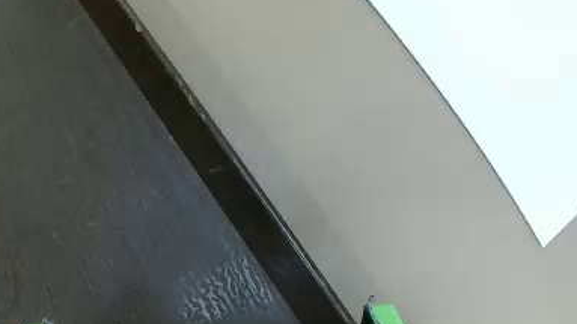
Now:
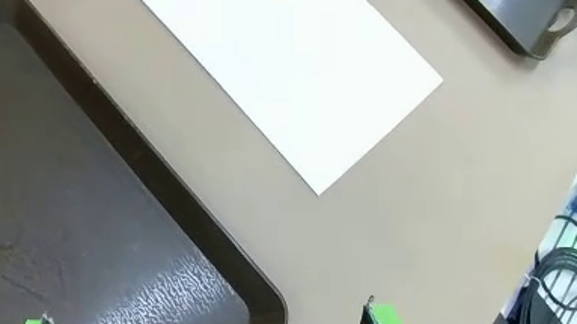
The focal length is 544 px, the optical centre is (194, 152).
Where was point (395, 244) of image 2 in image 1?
out of view
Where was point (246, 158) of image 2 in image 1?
[427, 171]
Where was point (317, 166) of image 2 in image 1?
[548, 188]
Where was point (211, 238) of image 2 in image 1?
out of view
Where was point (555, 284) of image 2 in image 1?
out of view
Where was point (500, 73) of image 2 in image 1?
out of view
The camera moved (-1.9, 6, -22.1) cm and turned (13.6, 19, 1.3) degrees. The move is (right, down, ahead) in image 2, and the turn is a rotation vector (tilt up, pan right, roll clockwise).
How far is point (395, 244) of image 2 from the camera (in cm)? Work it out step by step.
Same point in image 1: out of view, so can't triangulate
Estimated depth ≈ 46.4 cm
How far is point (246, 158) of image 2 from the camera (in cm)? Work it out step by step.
Same point in image 1: (427, 171)
Lens distortion: too large to triangulate
Estimated depth ≈ 47.1 cm
